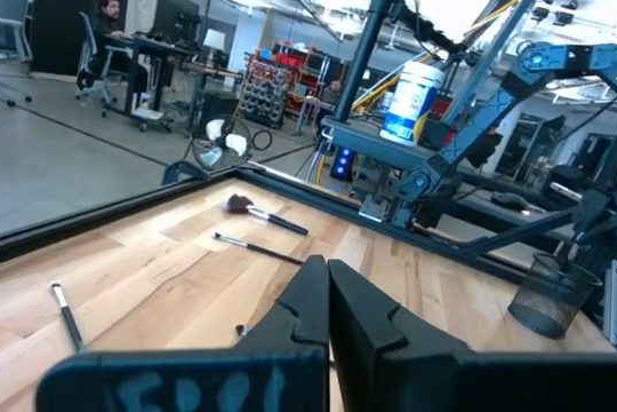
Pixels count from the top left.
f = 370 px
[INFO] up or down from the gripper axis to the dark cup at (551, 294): down
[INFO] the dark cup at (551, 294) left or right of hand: right
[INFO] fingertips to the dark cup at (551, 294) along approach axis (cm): 28.1
